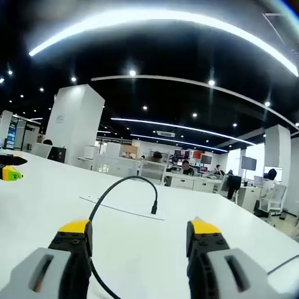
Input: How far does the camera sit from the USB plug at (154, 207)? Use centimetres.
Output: roughly 38.7 centimetres
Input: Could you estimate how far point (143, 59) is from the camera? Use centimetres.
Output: roughly 226.1 centimetres
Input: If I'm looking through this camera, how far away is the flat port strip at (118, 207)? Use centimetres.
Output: roughly 38.7 centimetres
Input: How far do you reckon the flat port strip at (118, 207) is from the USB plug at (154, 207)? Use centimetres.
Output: roughly 11.9 centimetres
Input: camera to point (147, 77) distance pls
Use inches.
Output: roughly 97.6 inches
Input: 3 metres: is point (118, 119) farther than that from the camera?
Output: yes
